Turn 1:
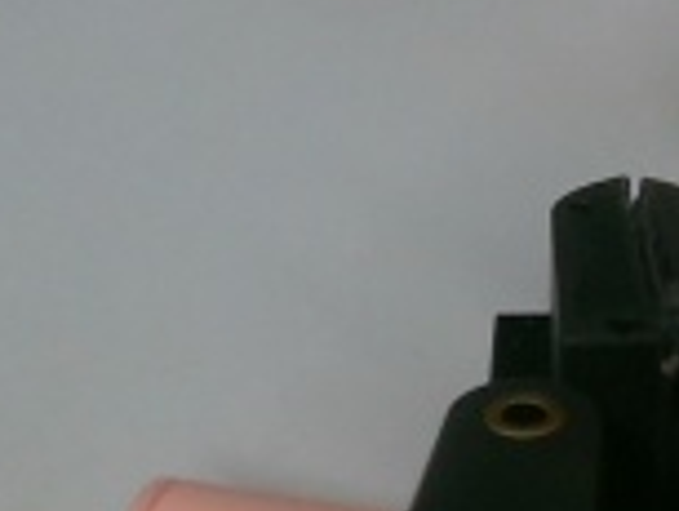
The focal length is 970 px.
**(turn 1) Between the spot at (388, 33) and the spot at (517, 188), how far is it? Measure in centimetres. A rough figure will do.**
7 cm

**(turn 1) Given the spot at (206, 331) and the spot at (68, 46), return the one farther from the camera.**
It would be the spot at (68, 46).

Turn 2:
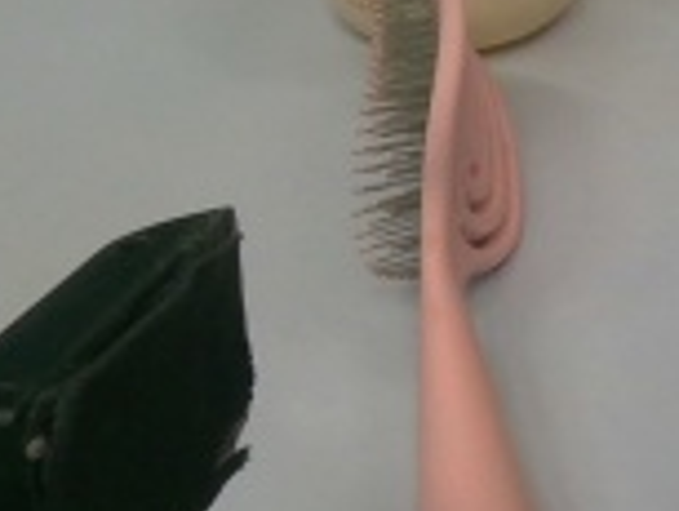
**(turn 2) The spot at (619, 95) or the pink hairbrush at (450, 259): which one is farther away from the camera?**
Farther: the spot at (619, 95)

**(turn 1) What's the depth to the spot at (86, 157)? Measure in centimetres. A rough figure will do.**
Estimated at 28 cm.

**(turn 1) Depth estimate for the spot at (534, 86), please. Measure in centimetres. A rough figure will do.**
It's roughly 26 cm from the lens.

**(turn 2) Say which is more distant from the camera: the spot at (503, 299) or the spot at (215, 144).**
It would be the spot at (215, 144).

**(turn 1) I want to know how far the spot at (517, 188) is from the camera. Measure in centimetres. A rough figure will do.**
Somewhere near 24 cm.

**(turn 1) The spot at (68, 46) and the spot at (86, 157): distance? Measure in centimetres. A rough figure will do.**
That's roughly 5 cm.

